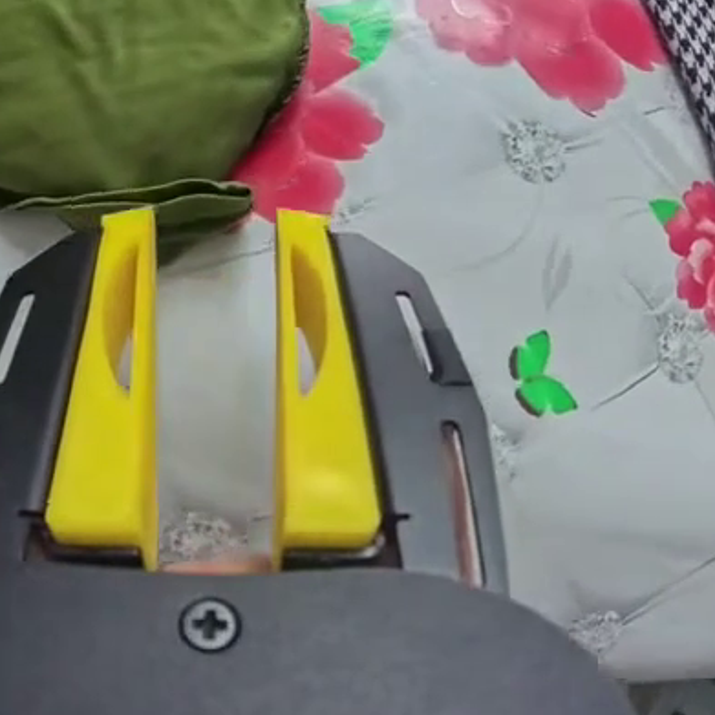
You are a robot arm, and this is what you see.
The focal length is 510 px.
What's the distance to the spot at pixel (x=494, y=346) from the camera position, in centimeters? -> That's 19.2cm.
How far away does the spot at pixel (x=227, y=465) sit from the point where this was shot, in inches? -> 7.0in from the camera.
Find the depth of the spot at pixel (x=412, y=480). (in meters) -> It's roughly 0.075m from the lens.
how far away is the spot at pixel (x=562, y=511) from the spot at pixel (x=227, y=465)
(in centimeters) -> Roughly 12.4cm.
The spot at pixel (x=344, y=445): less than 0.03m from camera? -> no
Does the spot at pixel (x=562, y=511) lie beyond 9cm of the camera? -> yes
